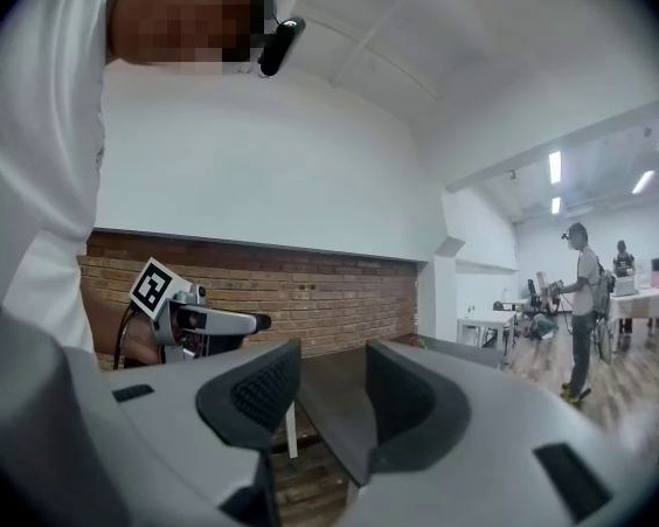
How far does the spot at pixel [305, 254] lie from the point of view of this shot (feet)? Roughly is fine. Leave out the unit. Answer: 4
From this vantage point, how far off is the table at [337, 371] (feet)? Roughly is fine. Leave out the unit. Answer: 3
